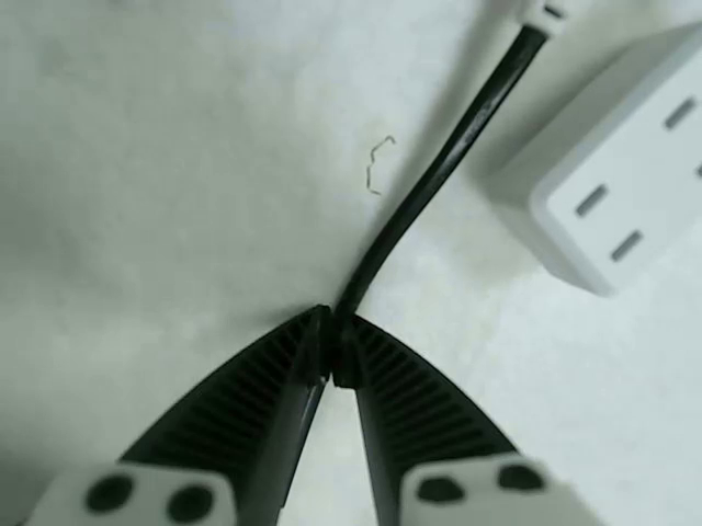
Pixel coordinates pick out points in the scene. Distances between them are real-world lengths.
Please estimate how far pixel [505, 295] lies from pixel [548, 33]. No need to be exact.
0.06 m.
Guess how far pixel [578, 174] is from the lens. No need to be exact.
0.08 m.
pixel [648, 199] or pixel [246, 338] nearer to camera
Pixel [648, 199].
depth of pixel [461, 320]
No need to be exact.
0.12 m.
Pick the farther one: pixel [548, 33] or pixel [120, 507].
Pixel [548, 33].
